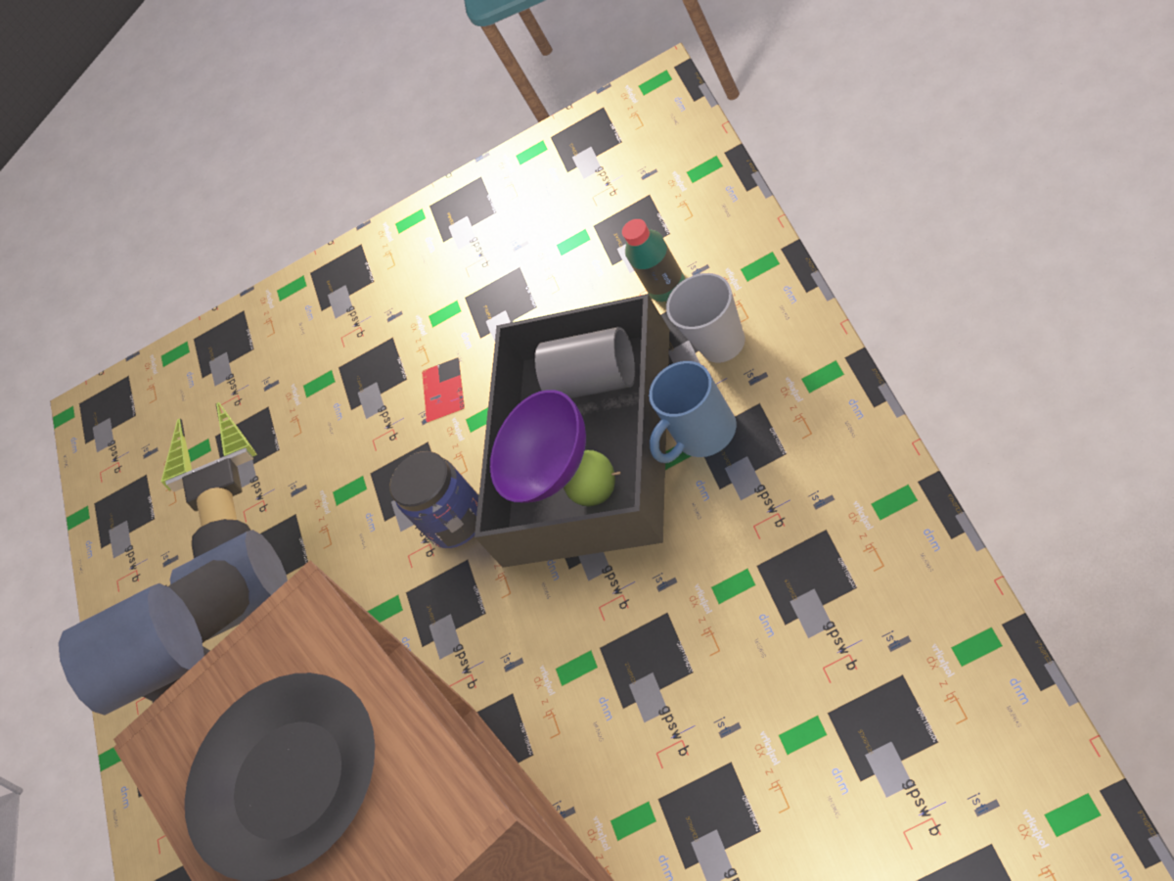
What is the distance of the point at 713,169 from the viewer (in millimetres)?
2115

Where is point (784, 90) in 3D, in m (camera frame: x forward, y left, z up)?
(3.418, -0.413, 0.732)

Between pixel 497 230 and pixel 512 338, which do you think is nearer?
pixel 512 338

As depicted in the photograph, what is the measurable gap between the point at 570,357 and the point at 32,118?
119.09 inches

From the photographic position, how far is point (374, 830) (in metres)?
1.368

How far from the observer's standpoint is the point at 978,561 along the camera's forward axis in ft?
5.501

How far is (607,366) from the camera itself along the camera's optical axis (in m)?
1.890

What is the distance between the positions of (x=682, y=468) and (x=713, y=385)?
11.5 centimetres

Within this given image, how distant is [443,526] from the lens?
190.6 cm

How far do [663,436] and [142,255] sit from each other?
7.902 ft

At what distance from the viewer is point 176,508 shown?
85.40 inches

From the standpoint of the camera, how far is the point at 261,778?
1436mm

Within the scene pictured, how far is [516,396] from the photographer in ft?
6.624

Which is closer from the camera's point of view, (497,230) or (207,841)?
(207,841)

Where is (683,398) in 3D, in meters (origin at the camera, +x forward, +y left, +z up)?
(1.900, -0.112, 0.048)

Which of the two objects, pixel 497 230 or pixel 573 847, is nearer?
pixel 573 847

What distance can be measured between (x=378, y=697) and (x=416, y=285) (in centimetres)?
89.4
